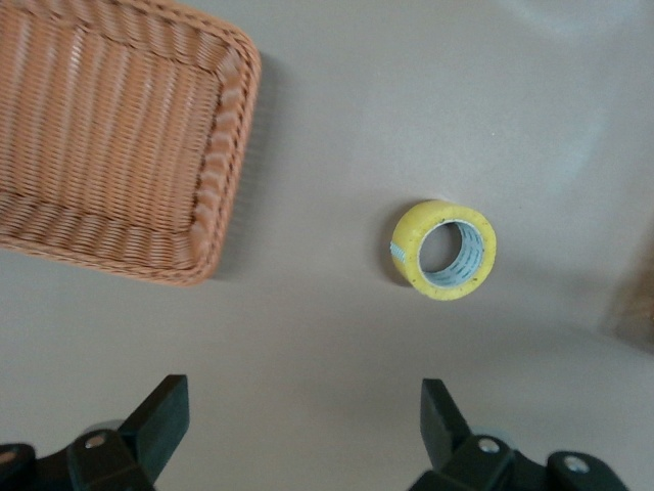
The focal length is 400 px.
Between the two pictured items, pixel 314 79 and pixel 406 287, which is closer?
pixel 314 79

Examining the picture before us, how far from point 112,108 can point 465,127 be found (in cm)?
37.8

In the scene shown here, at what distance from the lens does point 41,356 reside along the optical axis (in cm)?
44.5

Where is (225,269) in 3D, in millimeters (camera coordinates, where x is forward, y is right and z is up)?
(453, -120, -22)

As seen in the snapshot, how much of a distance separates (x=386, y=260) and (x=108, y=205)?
1.036 feet

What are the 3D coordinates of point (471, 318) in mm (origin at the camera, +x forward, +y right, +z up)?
(526, 188, -91)

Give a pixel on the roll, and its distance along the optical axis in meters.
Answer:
[446, 251], 0.493 meters

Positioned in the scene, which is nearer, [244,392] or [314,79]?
[314,79]

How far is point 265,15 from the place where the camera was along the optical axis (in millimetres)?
391

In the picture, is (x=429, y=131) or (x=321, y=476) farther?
(x=321, y=476)

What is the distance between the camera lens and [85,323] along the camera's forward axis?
1.455 feet

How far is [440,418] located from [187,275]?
0.314 metres

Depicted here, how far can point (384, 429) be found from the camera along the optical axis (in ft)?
1.802

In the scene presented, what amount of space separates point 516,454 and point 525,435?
0.595 m

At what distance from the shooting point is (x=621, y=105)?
48.4cm

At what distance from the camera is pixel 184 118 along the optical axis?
1.311 ft

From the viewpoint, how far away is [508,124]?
0.465m

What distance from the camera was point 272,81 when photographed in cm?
40.8
